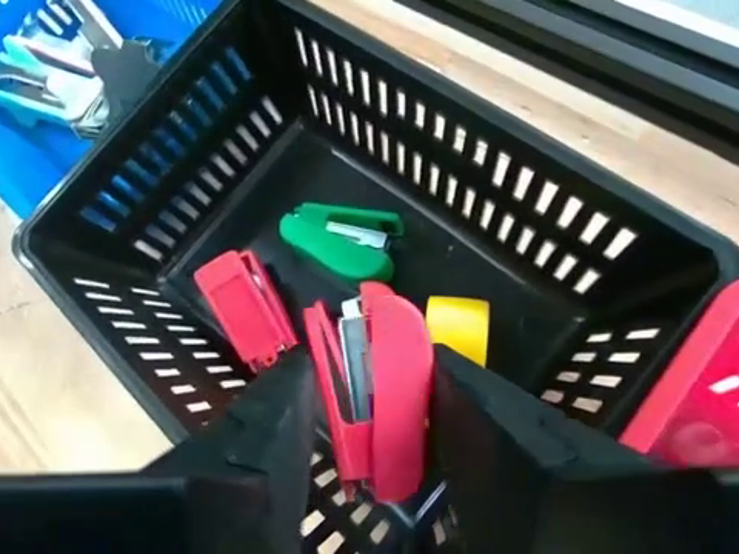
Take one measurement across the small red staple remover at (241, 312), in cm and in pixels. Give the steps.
Actual size: about 2.0 cm
Endpoints: (221, 324), (276, 292)
Size in the image = sqrt((276 - 221)^2 + (324 - 292)^2) = 64 px
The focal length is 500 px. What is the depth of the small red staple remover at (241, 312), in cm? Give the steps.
Depth = focal length * actual size / size in the image = 500 * 2.0 / 64 = 15.6 cm
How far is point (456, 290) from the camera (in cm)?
16.5
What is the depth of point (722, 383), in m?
0.128
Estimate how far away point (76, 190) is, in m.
0.152
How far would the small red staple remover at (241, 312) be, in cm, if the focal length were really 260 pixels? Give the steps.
Depth = focal length * actual size / size in the image = 260 * 2.0 / 64 = 8.1 cm
